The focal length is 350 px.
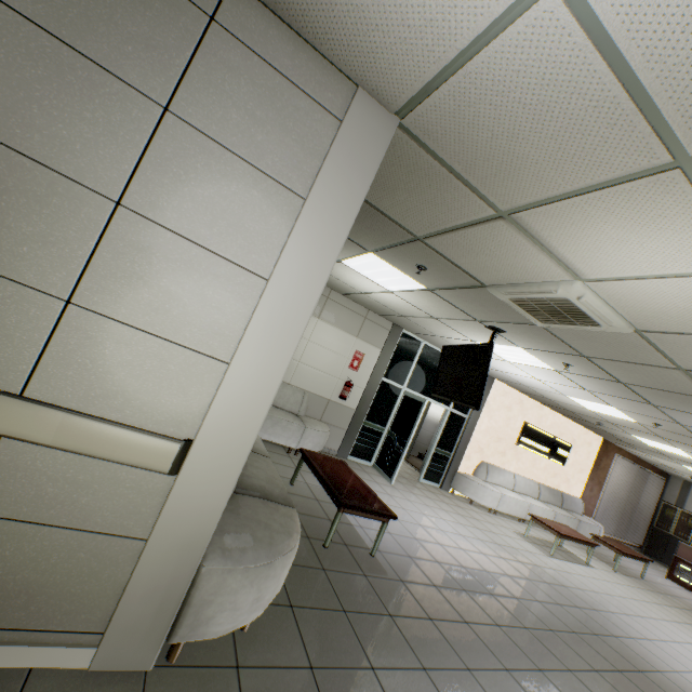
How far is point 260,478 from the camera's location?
3.12 meters

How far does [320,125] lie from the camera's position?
1871 mm

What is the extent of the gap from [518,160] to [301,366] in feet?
19.2

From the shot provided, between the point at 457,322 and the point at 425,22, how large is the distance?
4572 mm

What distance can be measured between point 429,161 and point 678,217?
54.6 inches

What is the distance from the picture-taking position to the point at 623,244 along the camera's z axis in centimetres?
222

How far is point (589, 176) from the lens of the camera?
1.83m

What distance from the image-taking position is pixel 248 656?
2113 mm

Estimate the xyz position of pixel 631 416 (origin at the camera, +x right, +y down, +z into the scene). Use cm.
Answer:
(566, 140, 685)

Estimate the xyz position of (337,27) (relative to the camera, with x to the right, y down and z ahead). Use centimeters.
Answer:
(-4, -149, 162)

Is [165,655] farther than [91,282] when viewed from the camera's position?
Yes

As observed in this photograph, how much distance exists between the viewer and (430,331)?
7.16 meters

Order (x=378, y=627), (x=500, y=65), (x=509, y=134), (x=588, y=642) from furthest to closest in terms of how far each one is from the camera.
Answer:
(x=588, y=642), (x=378, y=627), (x=509, y=134), (x=500, y=65)

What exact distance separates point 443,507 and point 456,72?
7700 millimetres

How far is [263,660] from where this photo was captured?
84.1 inches

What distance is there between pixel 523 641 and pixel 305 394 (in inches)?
195

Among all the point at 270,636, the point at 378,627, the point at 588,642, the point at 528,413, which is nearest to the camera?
the point at 270,636

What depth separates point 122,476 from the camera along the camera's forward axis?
5.50 feet

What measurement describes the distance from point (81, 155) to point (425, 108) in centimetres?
166

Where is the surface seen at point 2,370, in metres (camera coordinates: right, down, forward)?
(-1.44, 0.10, 1.45)

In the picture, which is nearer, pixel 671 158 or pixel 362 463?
pixel 671 158

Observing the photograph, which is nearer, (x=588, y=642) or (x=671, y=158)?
(x=671, y=158)

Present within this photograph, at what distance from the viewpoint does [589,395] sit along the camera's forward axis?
6605 millimetres
